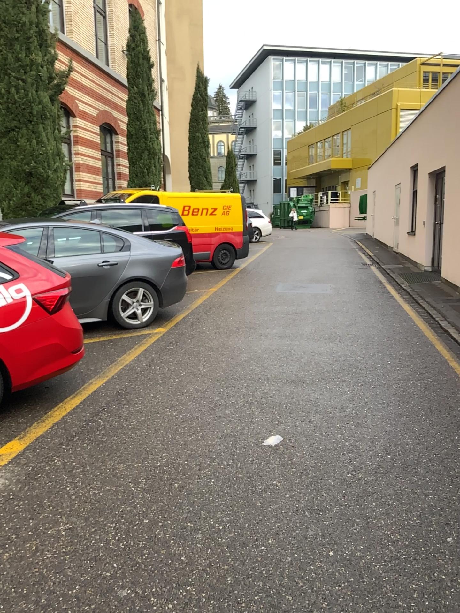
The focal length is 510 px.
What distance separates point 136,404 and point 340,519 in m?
1.97

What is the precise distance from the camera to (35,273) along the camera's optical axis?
3.85 meters

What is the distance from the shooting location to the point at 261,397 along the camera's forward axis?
4199 millimetres

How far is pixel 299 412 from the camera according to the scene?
391 cm

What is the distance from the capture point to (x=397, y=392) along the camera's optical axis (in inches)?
167

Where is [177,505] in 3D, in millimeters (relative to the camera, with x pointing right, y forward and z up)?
(-272, 2688, -1081)

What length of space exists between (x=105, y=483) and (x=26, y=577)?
75cm

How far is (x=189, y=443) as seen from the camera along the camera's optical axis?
340 centimetres

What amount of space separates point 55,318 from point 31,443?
956mm

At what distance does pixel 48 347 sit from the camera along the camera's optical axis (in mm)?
3818

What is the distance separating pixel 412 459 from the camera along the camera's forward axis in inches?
125

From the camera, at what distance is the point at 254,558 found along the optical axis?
7.52ft

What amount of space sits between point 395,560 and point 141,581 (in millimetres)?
1122

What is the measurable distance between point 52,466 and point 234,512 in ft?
3.89

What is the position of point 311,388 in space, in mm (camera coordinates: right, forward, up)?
(707, 4387, -757)

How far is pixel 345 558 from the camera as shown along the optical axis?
2297mm

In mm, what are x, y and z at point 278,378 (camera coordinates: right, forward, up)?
(442, 4621, -710)

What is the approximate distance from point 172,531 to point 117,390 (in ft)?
6.65
